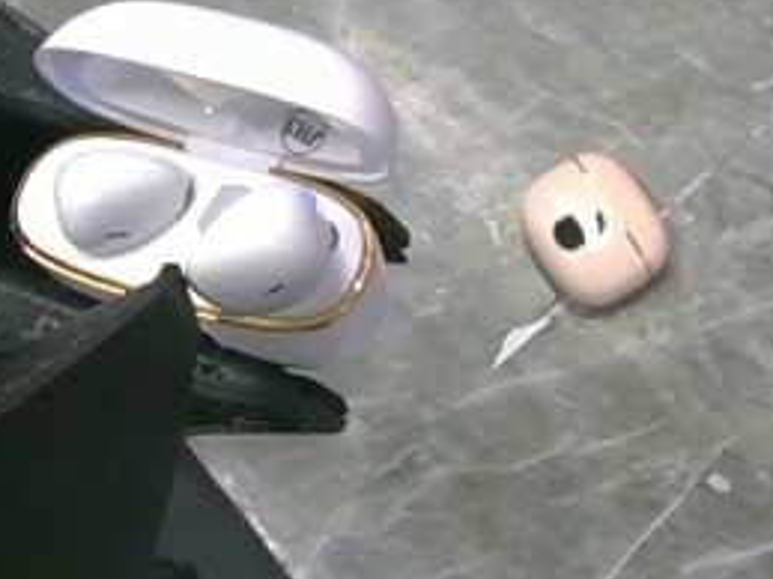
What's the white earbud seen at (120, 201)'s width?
1.8 centimeters

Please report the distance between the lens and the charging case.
16.1 centimeters

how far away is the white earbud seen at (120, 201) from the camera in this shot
16.7 centimeters

